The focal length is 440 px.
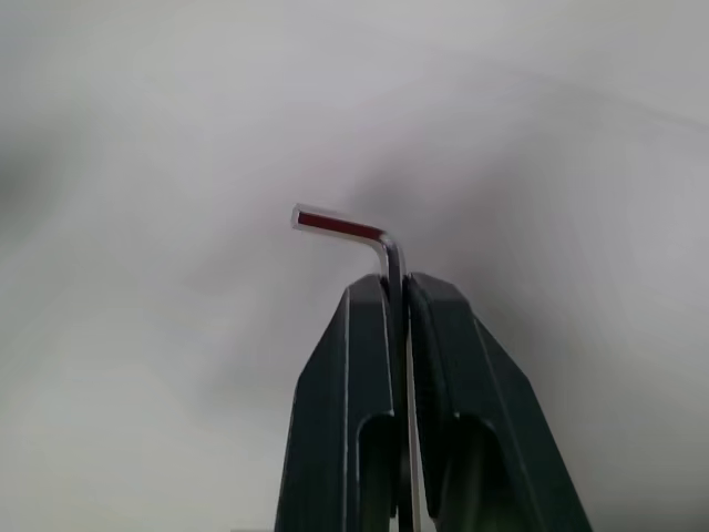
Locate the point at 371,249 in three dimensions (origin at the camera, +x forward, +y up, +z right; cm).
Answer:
(12.4, 0.4, 0.6)

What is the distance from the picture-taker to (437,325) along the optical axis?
0.071m

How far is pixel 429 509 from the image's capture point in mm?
67

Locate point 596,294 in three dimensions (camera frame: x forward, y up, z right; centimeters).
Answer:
(11.8, -0.8, 6.7)

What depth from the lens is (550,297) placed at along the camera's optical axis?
0.119 metres

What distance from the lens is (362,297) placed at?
7.9 centimetres

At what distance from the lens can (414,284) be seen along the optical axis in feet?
0.281

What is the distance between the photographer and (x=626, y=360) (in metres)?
0.105

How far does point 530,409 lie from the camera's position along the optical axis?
6.1 cm

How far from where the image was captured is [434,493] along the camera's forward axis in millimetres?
65

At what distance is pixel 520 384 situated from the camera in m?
0.064
